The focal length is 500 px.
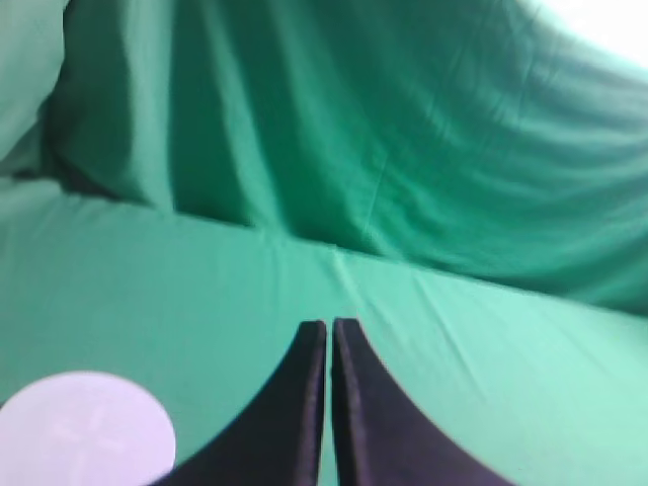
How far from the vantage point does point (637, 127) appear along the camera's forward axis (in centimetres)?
77.2

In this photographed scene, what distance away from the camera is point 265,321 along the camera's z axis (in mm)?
540

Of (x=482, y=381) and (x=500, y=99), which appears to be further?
(x=500, y=99)

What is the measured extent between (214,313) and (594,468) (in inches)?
15.94

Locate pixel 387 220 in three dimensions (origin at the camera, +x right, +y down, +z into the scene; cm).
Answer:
(10.2, -1.0, 80.4)

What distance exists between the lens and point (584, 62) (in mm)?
716

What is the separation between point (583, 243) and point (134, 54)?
0.761 meters

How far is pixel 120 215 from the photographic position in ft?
2.161

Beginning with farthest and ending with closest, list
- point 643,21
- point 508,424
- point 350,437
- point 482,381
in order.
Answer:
point 643,21 → point 482,381 → point 508,424 → point 350,437

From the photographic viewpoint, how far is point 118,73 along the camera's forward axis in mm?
613

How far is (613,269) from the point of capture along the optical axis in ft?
2.912

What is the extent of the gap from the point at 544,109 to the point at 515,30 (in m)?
0.125

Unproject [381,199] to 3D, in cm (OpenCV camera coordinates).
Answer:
(9.1, -4.2, 78.8)

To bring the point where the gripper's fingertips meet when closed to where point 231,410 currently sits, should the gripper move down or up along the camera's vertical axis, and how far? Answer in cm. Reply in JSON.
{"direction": "down", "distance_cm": 12.0}

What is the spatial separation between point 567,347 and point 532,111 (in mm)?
342

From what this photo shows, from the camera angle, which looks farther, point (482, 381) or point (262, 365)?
point (482, 381)

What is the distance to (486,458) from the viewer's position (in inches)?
17.82

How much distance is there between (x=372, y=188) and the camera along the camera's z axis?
777 mm

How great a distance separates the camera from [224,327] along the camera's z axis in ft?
1.669

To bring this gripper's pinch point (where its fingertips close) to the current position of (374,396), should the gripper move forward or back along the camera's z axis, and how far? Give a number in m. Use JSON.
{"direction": "back", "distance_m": 0.038}

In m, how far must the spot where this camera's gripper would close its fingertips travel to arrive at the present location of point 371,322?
0.493

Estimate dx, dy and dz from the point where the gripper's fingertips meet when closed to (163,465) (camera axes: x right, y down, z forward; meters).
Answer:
(-0.112, 0.132, 0.224)

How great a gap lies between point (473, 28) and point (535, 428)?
0.499 metres

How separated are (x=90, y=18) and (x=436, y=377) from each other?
56.6 cm

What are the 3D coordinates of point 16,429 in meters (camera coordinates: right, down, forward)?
(-0.200, 0.133, 0.327)

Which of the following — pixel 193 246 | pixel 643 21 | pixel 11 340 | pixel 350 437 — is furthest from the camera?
pixel 643 21
